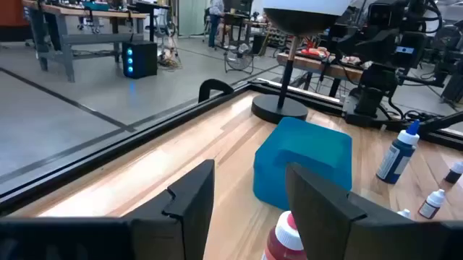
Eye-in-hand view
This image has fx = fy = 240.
what sideways move puts the gripper in line with the blue bottle, in m? Just the number. Positive means left.
-0.271
What is the forward (approach-axis) distance from the jaw tips to the blue bottle, in m? Just the number.
0.259
